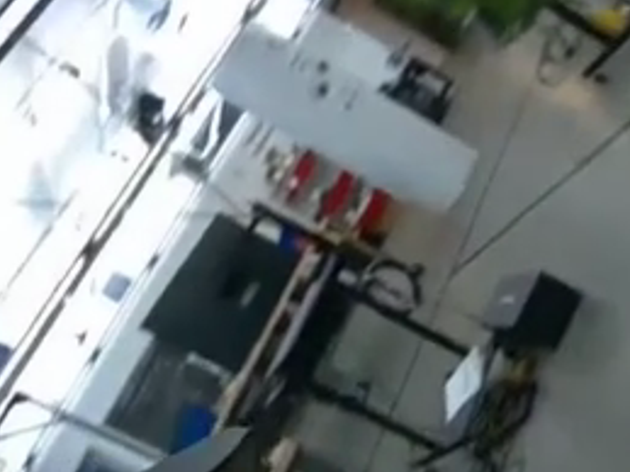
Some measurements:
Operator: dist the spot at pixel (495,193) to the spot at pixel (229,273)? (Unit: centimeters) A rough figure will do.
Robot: 246
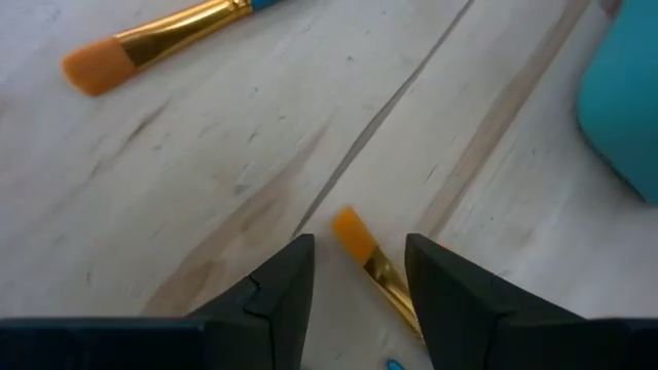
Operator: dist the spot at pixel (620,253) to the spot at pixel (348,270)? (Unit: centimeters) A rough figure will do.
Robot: 13
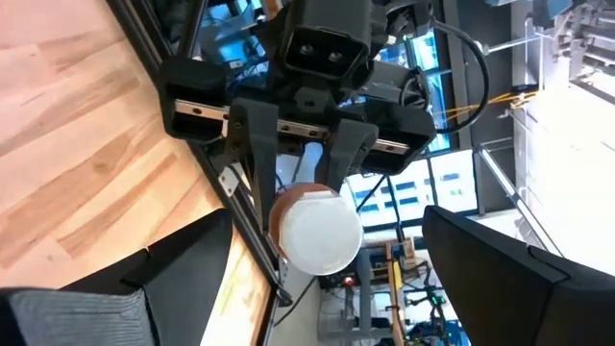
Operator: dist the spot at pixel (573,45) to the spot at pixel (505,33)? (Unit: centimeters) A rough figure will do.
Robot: 87
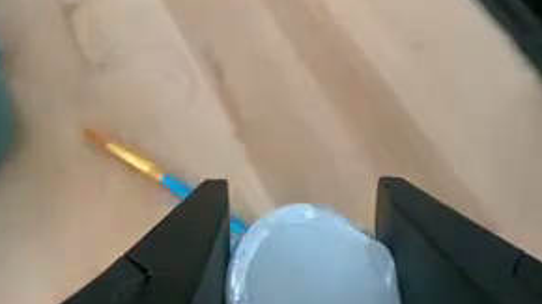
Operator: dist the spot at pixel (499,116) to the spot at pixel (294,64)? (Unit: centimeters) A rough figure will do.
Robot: 9
